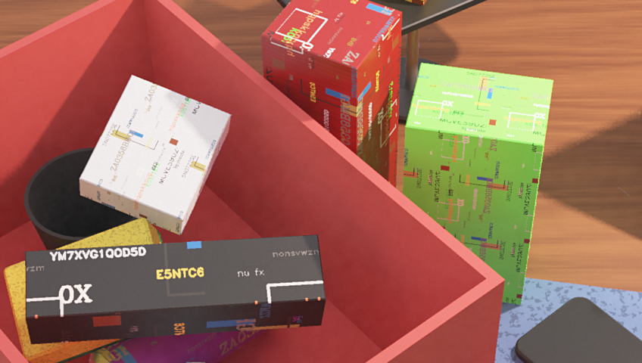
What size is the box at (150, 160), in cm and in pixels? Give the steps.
Physical span ≈ 9.0 cm
Edges: (127, 213), (181, 95)
Span in the image = √((181 − 127)² + (213 − 95)²) = 130 px
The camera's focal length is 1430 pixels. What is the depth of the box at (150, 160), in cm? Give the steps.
Distance from the camera = focal length × physical span ÷ span in the image = 1430 × 9.0 ÷ 130 = 99.0 cm
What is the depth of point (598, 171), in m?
1.157
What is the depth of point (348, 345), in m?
1.036
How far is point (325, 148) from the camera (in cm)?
94.8
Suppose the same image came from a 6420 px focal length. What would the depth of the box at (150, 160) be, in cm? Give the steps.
Distance from the camera = focal length × physical span ÷ span in the image = 6420 × 9.0 ÷ 130 = 444.5 cm
